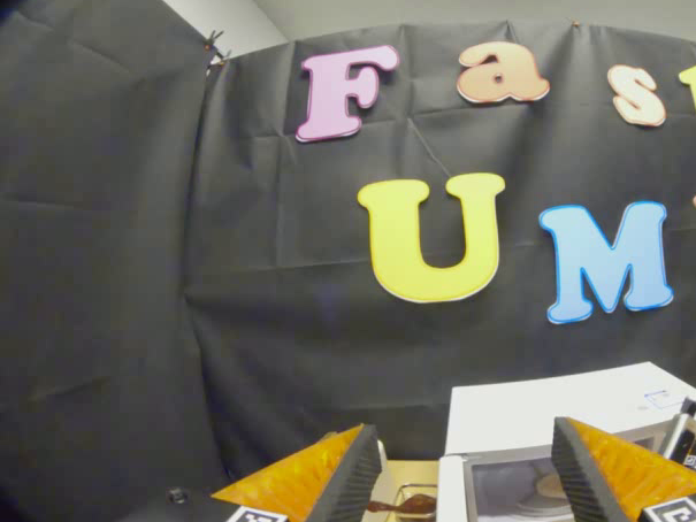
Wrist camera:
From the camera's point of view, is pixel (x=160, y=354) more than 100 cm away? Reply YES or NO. NO
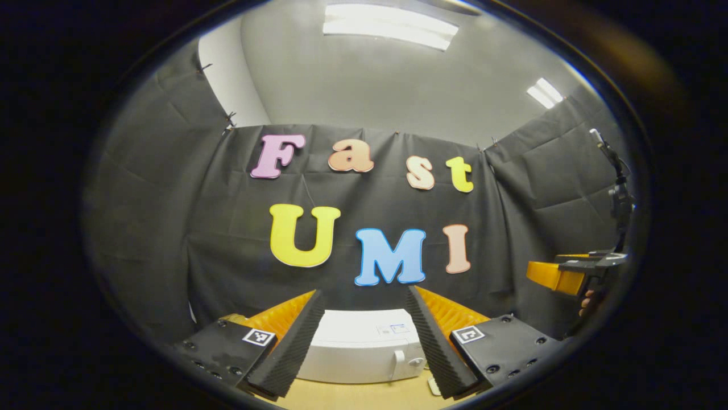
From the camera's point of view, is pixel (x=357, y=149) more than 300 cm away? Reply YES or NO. NO
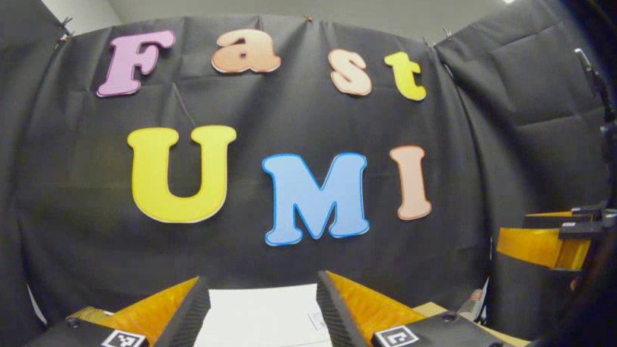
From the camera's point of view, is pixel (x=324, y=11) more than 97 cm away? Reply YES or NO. YES
